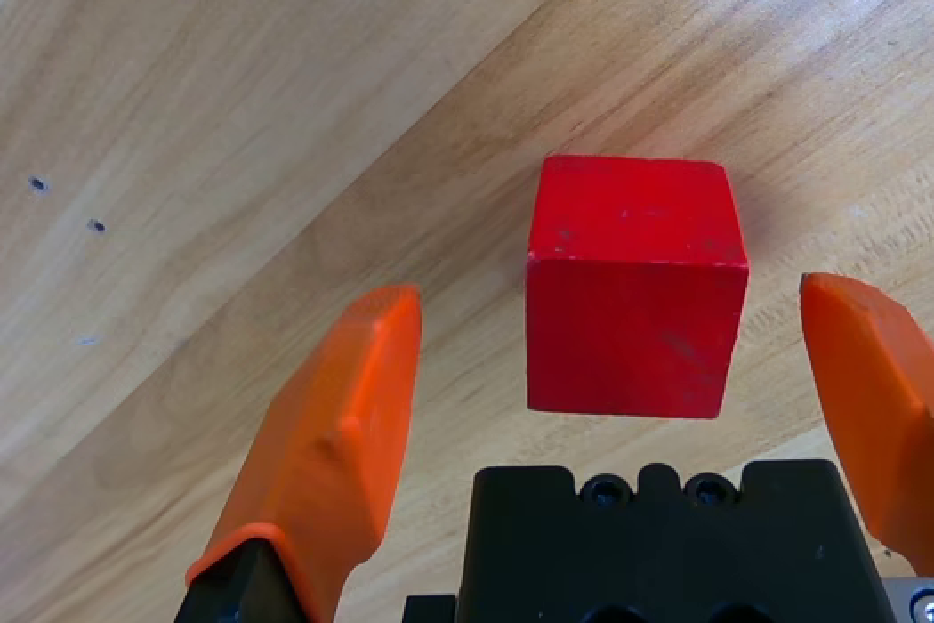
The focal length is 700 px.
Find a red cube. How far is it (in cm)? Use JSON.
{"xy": [637, 258], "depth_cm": 12.4}
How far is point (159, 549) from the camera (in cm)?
26.1
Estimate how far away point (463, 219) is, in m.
0.168
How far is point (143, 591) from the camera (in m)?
0.279
